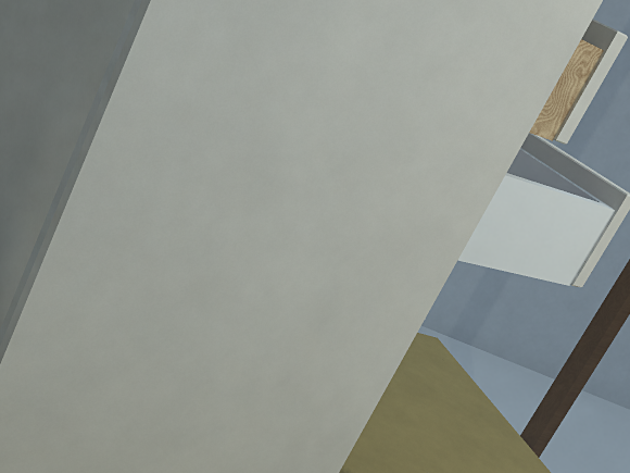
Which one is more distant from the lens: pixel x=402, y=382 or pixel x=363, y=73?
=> pixel x=402, y=382
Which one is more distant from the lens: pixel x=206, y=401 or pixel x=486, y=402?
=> pixel x=486, y=402
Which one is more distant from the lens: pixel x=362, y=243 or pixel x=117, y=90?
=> pixel x=362, y=243
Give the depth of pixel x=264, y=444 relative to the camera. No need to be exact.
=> 0.66m
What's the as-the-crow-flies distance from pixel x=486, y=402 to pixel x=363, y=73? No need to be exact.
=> 0.62m
